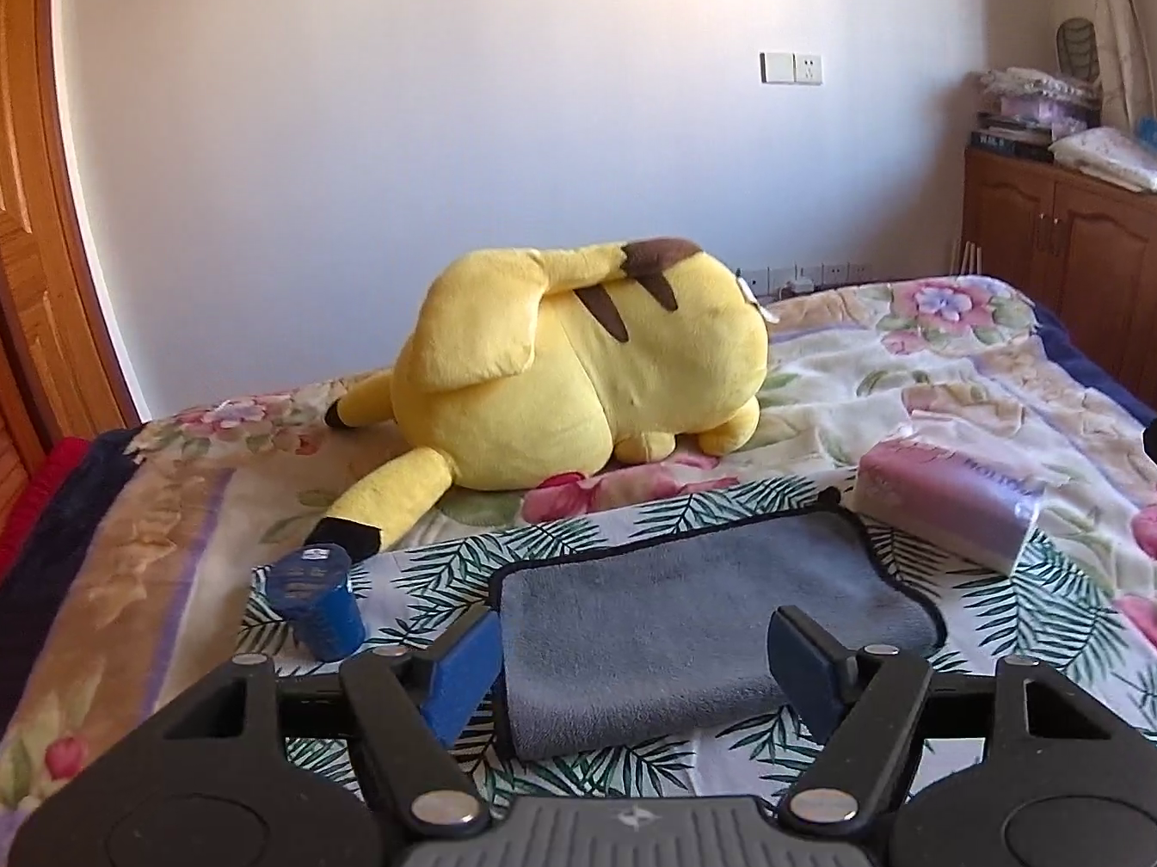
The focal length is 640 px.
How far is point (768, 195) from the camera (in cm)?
150.9
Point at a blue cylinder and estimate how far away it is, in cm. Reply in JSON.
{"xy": [316, 603], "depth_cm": 37.2}
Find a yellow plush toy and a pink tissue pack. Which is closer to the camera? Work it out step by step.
Yellow plush toy: at (581, 365), depth ≈ 58.2 cm
Pink tissue pack: at (951, 498), depth ≈ 44.5 cm
Comparison: 44.5 < 58.2
Closer to the camera: pink tissue pack
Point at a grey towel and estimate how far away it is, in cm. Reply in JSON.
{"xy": [684, 624], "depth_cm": 41.3}
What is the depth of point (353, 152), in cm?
124.4
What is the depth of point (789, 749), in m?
0.334
